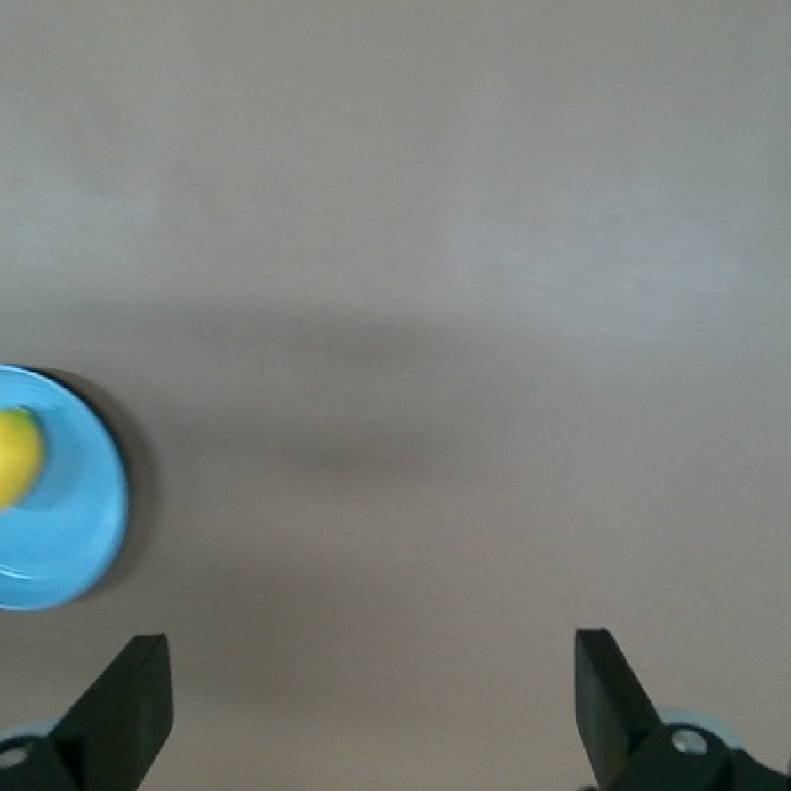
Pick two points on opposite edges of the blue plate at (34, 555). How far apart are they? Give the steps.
Actual size ≈ 19.6 cm
Edge pixels: (7, 367), (7, 608)
Apparent size = 608 − 367 = 241 px
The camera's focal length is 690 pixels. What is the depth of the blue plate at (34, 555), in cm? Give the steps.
Depth = focal length × actual size ÷ apparent size = 690 × 19.6 ÷ 241 = 56.1 cm
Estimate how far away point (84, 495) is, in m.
0.546
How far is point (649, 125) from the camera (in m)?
0.472
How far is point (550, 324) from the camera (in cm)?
49.7
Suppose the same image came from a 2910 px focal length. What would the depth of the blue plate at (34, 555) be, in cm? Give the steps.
Depth = focal length × actual size ÷ apparent size = 2910 × 19.6 ÷ 241 = 236.7 cm
